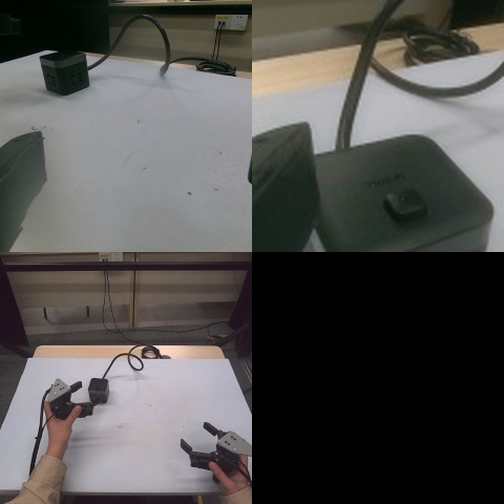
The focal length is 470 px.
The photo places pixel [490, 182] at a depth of 10.3 in.
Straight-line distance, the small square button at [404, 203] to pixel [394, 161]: 1.1 in.
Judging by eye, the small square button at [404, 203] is 6.2 in from the camera.
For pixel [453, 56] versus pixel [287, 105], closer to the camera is pixel [287, 105].
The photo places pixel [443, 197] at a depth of 6.5 in.
